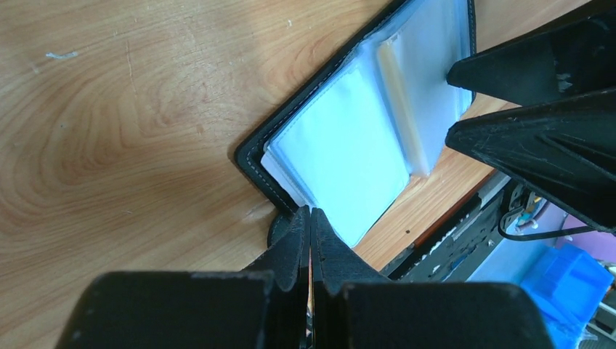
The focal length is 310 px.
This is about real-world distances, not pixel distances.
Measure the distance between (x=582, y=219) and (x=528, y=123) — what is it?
53 millimetres

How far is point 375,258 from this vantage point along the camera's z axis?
9.11 inches

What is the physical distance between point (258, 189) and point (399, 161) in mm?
88

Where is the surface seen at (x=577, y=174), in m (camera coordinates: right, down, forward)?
(0.117, -0.002, 0.138)

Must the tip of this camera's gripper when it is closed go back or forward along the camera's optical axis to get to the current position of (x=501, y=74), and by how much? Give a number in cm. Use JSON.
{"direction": "forward", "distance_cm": 2.1}

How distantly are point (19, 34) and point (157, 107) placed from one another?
1.42 inches

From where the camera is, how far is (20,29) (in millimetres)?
78

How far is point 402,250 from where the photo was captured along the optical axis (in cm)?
25.4

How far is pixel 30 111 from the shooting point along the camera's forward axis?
3.32 inches

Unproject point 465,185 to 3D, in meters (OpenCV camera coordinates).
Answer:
(0.137, 0.007, 0.283)

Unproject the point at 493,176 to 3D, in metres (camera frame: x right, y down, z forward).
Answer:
(0.189, -0.001, 0.328)

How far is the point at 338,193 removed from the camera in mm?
162

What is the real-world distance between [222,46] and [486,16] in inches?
7.15

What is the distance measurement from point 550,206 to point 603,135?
0.486 metres

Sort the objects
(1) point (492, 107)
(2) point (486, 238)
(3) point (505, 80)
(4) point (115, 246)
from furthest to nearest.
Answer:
1. (2) point (486, 238)
2. (1) point (492, 107)
3. (3) point (505, 80)
4. (4) point (115, 246)

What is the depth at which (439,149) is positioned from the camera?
0.650 feet

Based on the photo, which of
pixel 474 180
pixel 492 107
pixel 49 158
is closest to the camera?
pixel 49 158

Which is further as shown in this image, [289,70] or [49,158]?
[289,70]

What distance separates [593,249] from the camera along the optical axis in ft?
2.170

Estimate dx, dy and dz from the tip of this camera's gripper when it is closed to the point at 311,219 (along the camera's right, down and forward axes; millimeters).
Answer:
(1, -1, -23)

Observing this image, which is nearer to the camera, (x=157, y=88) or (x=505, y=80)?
(x=157, y=88)

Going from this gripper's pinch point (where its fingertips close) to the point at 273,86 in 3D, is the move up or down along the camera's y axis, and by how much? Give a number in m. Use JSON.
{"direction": "up", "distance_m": 0.054}

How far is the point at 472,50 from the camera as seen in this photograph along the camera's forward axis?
19.1 centimetres

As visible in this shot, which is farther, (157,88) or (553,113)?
(553,113)

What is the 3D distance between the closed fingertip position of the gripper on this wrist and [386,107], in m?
0.067

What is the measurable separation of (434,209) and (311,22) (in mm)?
191

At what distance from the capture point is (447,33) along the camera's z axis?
0.166m
